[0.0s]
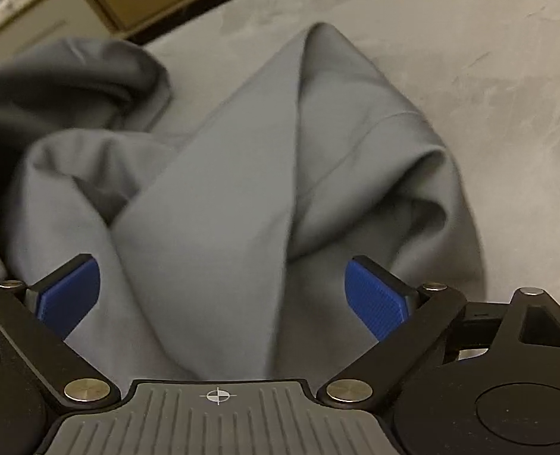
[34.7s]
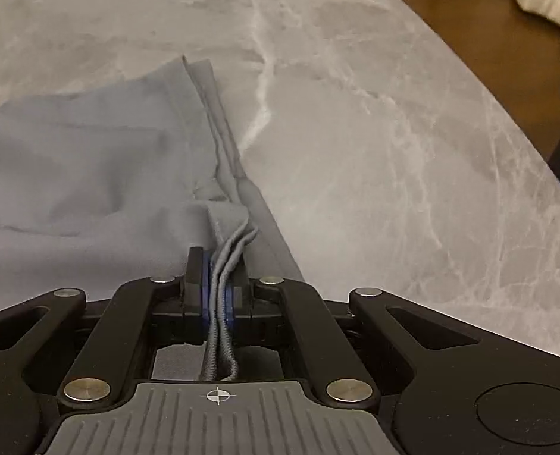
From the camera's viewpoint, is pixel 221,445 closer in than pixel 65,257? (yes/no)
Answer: yes
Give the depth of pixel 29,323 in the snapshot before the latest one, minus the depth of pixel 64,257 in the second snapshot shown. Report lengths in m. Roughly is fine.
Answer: -0.09
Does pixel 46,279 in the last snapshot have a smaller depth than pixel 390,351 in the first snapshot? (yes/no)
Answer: no
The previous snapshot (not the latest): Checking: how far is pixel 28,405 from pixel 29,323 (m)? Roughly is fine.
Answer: 0.02
